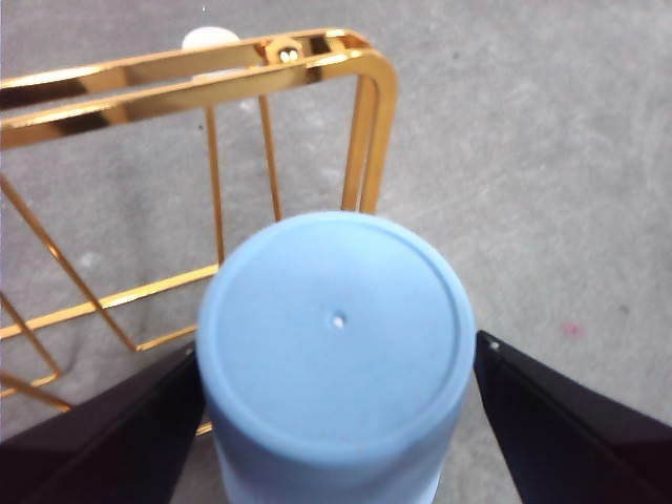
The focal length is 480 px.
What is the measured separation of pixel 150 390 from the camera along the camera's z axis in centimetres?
9.7

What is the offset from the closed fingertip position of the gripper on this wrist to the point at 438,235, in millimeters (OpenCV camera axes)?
(61, -38, 175)

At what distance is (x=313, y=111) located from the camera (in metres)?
0.372

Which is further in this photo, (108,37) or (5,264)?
(108,37)

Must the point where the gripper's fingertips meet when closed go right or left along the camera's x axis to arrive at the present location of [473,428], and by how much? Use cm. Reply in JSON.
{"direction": "right", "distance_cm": 6.4}

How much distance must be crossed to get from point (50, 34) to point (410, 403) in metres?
0.469

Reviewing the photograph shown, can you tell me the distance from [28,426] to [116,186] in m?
0.154

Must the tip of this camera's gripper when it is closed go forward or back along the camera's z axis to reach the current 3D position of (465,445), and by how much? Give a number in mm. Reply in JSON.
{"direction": "forward", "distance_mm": 100}

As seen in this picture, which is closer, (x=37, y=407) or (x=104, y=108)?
(x=104, y=108)

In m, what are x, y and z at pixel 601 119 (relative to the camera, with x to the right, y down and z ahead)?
(0.208, -0.108, 0.387)

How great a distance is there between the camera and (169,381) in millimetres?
104

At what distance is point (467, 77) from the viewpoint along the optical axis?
1.344 feet

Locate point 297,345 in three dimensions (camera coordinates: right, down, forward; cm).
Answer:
(-0.8, 1.7, 8.7)

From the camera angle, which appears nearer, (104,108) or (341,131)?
(104,108)

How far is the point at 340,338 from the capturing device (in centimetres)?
8.8

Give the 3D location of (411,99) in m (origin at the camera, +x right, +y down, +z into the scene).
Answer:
(0.055, -0.125, 0.388)

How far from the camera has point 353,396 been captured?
0.082 meters

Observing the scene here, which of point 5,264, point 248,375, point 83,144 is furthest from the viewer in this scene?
point 83,144

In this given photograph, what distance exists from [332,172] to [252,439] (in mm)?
270

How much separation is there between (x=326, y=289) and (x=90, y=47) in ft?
1.348

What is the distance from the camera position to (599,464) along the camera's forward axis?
8.0 cm

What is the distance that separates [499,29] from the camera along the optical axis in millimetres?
456

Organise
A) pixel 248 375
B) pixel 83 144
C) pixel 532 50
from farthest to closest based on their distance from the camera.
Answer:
pixel 532 50 → pixel 83 144 → pixel 248 375

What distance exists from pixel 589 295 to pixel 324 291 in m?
0.246

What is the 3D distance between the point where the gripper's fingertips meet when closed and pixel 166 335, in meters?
0.156

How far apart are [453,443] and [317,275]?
0.172m

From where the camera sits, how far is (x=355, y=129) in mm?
139
